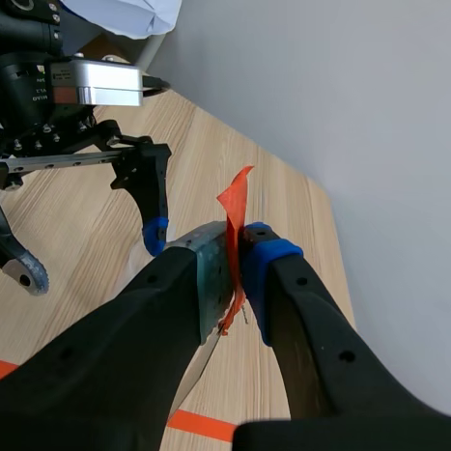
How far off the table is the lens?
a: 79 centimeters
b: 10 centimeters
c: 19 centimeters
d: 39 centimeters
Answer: d
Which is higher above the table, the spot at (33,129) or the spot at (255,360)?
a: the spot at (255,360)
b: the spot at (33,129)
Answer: b
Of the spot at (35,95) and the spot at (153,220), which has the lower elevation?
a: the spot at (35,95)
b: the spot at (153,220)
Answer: b
